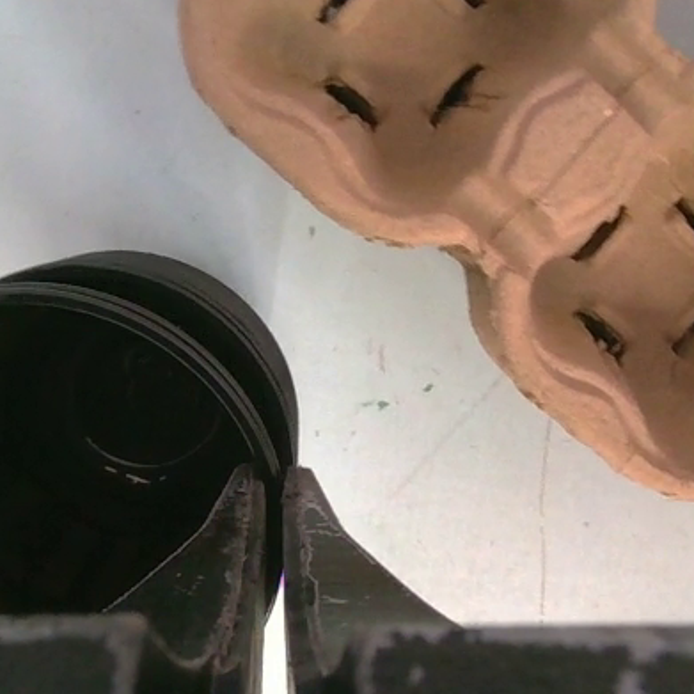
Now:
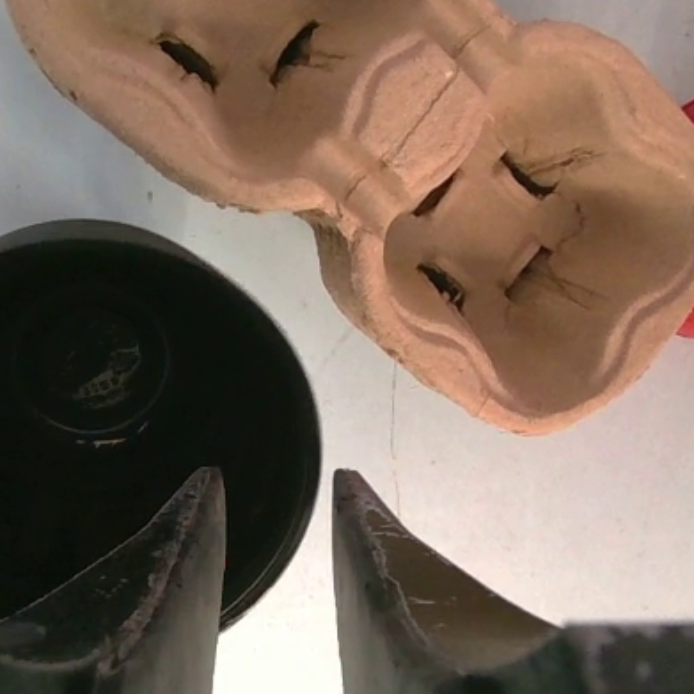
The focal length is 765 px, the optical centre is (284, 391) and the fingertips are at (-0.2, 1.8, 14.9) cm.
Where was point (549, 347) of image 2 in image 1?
out of view
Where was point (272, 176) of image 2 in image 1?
[415, 211]
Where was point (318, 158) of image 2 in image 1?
[466, 196]
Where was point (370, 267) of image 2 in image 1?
[511, 305]
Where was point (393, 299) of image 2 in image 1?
[535, 340]
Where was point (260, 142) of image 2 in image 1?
[412, 181]
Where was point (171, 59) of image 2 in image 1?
[334, 101]
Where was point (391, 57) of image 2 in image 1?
[547, 96]
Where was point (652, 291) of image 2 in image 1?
out of view
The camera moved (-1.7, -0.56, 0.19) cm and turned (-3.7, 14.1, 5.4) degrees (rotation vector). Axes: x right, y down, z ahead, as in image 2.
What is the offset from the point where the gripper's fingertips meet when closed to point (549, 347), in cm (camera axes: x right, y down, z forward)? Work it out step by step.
In image 1: out of view, so can't triangulate
Depth by eye ≈ 25.0 cm
Right of the camera = (x - centre x) × depth / focal length = (549 - 284) × 25.0 / 765 = 8.7 cm
Down from the camera = (y - centre y) × depth / focal length = (347 - 391) × 25.0 / 765 = -1.4 cm
From the fingertips = (right, down, depth) - fingertips = (8.7, -1.4, 25.0) - (-0.2, 1.8, 14.9) = (8.9, -3.2, 10.1) cm
Would closing now pinch that exact spot? no
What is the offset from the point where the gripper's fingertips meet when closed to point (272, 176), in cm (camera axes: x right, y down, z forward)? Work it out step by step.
In image 1: (415, 211)
Lens distortion: small
With the camera's turn undone = (415, 211) rotated by (3.7, -14.1, -5.4) degrees = (206, 157)
Parallax in x = 206 - 272 = -66 px
Pixels from centre = 206 - 284 = -78 px
Depth = (focal length × move right - pixels from centre × move ahead) / parallax = (765 × (-1.7) - (-78) × 0.19) / (-66) = (-1300.5 - (-14.82)) / (-66) = -1285.68 / (-66) = 19.5 cm
Right of the camera = (x - centre x) × depth / focal length = (272 - 284) × 19.5 / 765 = -0.3 cm
Down from the camera = (y - centre y) × depth / focal length = (176 - 391) × 19.5 / 765 = -5.5 cm
From the fingertips = (right, down, depth) - fingertips = (-0.3, -5.5, 19.5) - (-0.2, 1.8, 14.9) = (-0.1, -7.3, 4.6) cm
Would closing now pinch that exact spot? no
